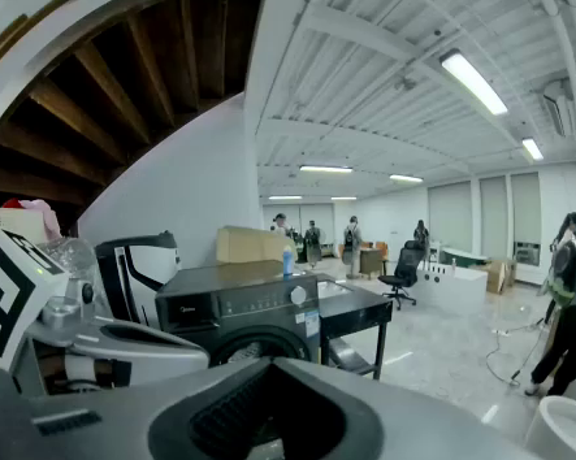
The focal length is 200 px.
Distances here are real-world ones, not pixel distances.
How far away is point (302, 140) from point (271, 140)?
0.538m

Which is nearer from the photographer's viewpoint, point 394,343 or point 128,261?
point 128,261

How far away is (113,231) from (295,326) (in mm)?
1738

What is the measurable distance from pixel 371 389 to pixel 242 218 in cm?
180.7

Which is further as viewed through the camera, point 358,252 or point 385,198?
point 385,198

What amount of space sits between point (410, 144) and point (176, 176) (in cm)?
394.6

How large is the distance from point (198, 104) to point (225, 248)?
54.97 inches

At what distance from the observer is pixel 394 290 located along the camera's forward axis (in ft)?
10.171

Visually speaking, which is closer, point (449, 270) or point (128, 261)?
point (128, 261)

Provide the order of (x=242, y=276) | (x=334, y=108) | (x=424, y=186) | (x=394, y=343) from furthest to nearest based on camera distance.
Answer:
1. (x=424, y=186)
2. (x=334, y=108)
3. (x=394, y=343)
4. (x=242, y=276)

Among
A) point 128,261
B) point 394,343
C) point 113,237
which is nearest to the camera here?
point 128,261

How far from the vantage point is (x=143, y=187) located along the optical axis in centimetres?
148.7

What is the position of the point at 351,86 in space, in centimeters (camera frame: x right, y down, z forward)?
(71.4, -162.3, 196.2)

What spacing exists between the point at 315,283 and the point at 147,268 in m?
1.129

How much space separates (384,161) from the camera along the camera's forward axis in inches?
170.39

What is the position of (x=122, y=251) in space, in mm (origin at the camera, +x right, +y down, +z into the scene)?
(-1098, 107, 1055)

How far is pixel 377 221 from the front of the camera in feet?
18.591

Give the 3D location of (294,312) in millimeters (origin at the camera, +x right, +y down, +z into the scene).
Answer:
(26, 301, 673)

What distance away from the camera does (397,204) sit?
18.104 feet

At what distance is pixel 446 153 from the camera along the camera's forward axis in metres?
3.572

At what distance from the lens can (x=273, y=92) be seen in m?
2.053

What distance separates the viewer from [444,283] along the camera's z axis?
2.602 meters

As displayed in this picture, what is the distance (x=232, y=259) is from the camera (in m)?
1.174
